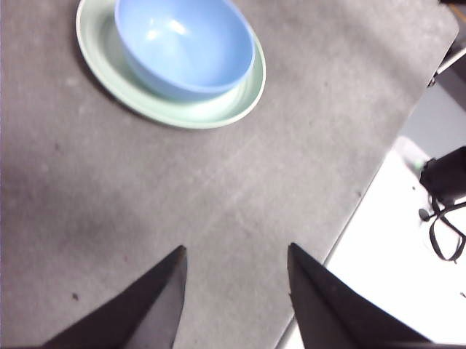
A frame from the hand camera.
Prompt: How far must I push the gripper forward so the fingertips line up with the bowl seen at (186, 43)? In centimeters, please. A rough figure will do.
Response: 30

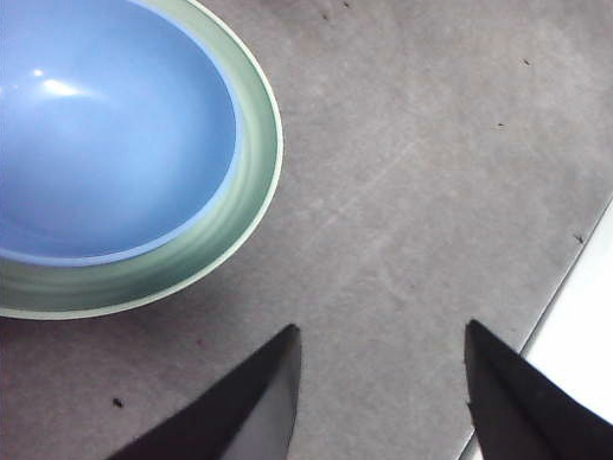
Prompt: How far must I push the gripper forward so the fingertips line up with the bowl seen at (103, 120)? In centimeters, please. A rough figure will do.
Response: 18

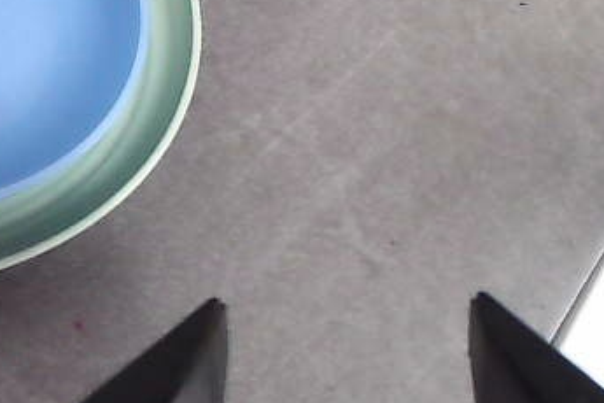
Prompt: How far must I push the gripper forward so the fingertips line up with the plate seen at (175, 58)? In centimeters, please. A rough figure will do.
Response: 18

